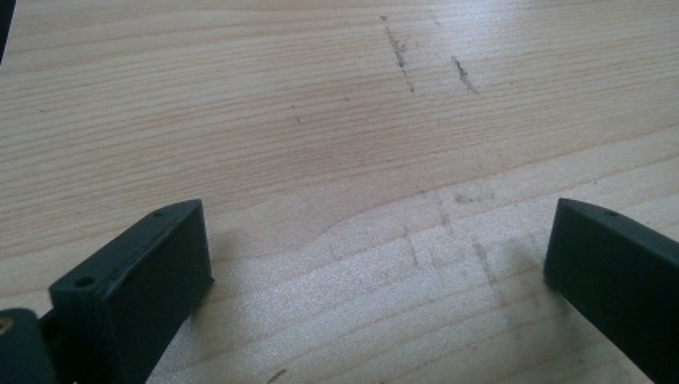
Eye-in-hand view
> Roughly how far is pixel (138, 188) from pixel (562, 68) in the actual scene (cm)? Answer in JSON.
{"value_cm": 15.8}
> What's the depth of pixel (18, 226) in this frame (cm)? Answer in JSON.
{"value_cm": 10.5}
> From the camera's point of view, is pixel (492, 314) or pixel (367, 130) farther away? Answer in JSON.
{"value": "pixel (367, 130)"}
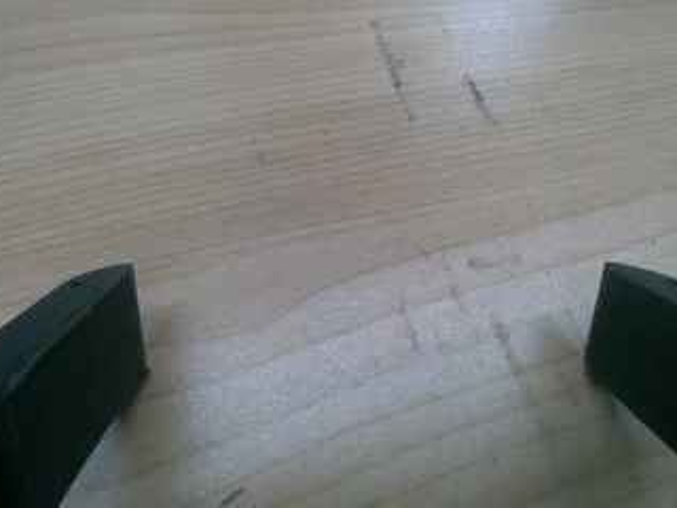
> Roughly how far is pixel (379, 134) from pixel (430, 320) in the actual scene (cm)? Answer in JSON.
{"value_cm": 5.3}
> What's the depth of pixel (379, 134) in this frame (cm)? Answer in JSON.
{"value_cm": 12.5}
> From the camera's point of view, is pixel (144, 307) or pixel (257, 106) farther away? Answer in JSON.
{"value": "pixel (257, 106)"}
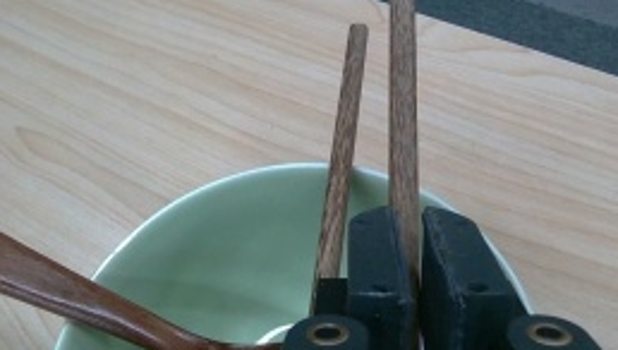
> Roughly how far is pixel (468, 214) from pixel (444, 73) in the actual scene (cm)? Answer in JSON.
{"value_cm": 9.3}
> What's the depth of pixel (226, 152) in this frame (cm)? Answer in JSON.
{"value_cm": 26.2}
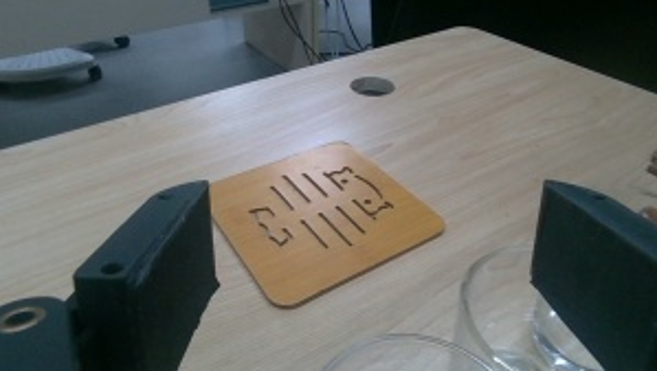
> Roughly how far is pixel (535, 222) from pixel (620, 23) in the actual scene (cm)? Answer in JSON.
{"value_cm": 103.8}
> What's the depth of pixel (405, 301) in this frame (cm)? Answer in JSON.
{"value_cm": 29.1}
